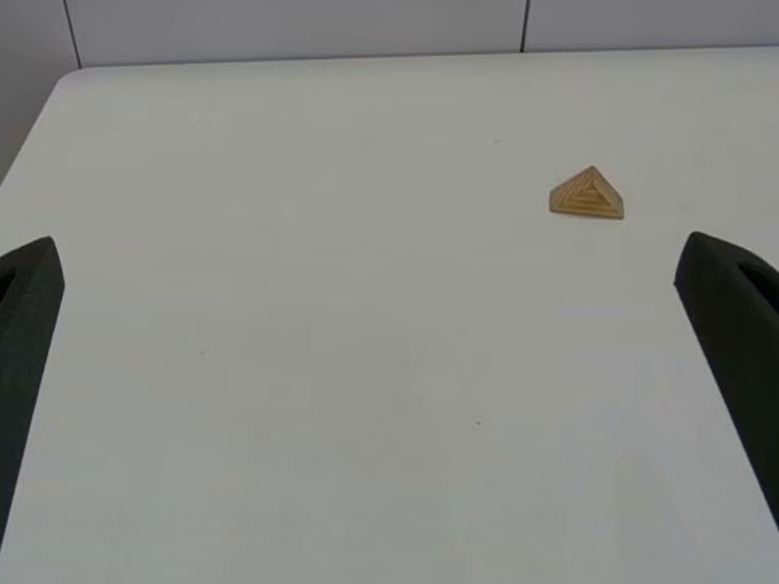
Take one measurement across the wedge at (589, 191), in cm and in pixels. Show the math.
Physical size ≈ 4.3 cm
Opposite edges: (553, 188), (620, 194)
Size in pixels = sqrt((620 - 553)^2 + (194 - 188)^2) = 67 px
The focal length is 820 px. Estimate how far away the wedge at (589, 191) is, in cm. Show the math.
Distance = focal length * physical size / size in pixels = 820 * 4.3 / 67 = 52.6 cm
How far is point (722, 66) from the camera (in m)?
0.702
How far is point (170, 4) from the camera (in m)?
0.693
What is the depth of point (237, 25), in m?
0.705
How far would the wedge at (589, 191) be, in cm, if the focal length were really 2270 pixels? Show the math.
Distance = focal length * physical size / size in pixels = 2270 * 4.3 / 67 = 145.7 cm
